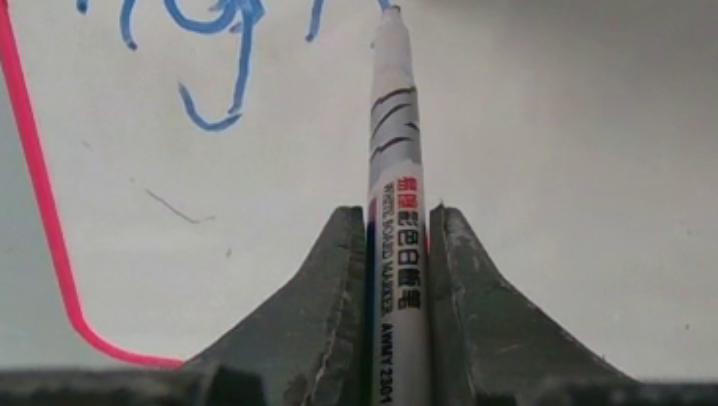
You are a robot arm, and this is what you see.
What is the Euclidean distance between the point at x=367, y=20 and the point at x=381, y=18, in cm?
1.3 cm.
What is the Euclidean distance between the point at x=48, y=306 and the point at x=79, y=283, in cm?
5.9 cm.
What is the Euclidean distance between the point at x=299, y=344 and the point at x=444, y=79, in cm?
14.7 cm.
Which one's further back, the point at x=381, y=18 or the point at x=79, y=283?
The point at x=79, y=283.
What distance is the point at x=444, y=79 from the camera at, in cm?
22.3 cm.
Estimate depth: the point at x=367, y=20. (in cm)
21.4 cm.
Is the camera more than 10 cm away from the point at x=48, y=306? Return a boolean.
True
